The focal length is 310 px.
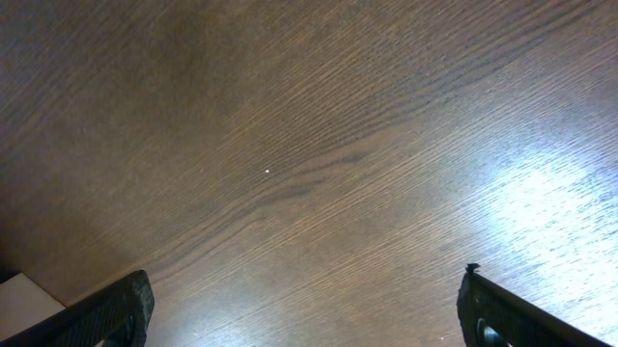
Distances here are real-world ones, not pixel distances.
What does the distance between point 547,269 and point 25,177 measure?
1.497ft

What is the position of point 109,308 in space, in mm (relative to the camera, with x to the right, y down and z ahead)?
(-47, 33, 75)

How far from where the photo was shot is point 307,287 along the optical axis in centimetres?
28.0

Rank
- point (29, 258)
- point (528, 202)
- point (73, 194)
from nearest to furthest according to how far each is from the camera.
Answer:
point (528, 202) < point (73, 194) < point (29, 258)

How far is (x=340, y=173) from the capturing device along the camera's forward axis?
245 mm

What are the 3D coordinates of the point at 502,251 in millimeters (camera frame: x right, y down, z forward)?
(157, 63, 248)

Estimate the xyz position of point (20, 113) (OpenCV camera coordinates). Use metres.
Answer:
(-0.243, -0.050, 0.264)

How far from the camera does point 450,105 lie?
221mm

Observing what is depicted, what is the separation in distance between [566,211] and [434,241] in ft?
0.321

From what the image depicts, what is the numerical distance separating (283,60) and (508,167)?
0.598ft

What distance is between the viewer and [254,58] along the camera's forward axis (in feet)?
0.747

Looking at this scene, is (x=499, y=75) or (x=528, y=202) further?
(x=528, y=202)

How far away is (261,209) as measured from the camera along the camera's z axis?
0.863 feet

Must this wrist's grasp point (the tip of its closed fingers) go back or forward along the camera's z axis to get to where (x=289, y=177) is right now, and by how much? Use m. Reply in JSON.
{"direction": "forward", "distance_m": 0.157}

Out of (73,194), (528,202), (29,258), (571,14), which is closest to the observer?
(571,14)

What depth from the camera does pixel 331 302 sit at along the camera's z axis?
0.282 metres

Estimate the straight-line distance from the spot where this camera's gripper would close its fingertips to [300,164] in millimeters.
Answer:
158

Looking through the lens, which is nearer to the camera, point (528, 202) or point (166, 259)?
point (528, 202)

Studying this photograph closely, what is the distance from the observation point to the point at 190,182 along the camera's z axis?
0.264 meters

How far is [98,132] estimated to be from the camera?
261mm

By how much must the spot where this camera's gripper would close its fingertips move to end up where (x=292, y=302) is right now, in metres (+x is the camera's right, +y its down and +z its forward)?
(-0.013, 0.084, 0.192)

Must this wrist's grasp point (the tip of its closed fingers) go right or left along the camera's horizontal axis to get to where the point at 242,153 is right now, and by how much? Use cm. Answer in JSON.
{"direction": "left", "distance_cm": 5.0}

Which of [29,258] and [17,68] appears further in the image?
[29,258]

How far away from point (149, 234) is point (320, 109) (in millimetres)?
192

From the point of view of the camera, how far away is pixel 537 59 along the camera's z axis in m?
0.206

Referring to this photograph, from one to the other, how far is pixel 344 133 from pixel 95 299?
7.48 inches
